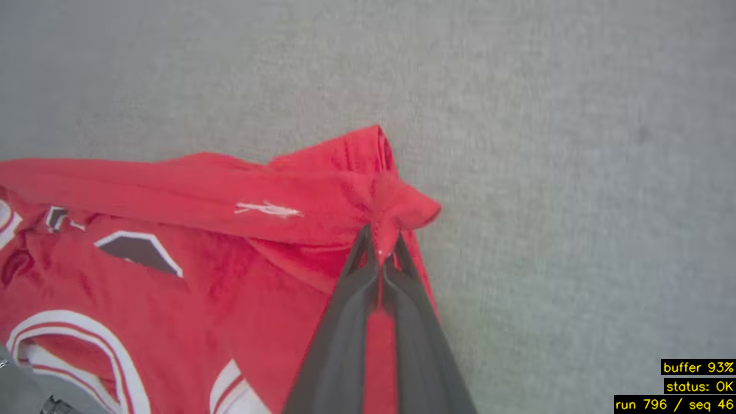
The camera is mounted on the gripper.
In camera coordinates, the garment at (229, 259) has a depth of 16.3 centimetres.
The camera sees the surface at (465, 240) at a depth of 13.9 centimetres.
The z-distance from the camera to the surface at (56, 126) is 21.7 centimetres.
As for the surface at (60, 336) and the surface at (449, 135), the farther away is the surface at (60, 336).
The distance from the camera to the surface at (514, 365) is 12.7 centimetres.
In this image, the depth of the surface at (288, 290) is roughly 15.2 centimetres.
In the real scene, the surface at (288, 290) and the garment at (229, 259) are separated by 4.1 centimetres, point to point.
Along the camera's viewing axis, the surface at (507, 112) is 14.5 centimetres out.
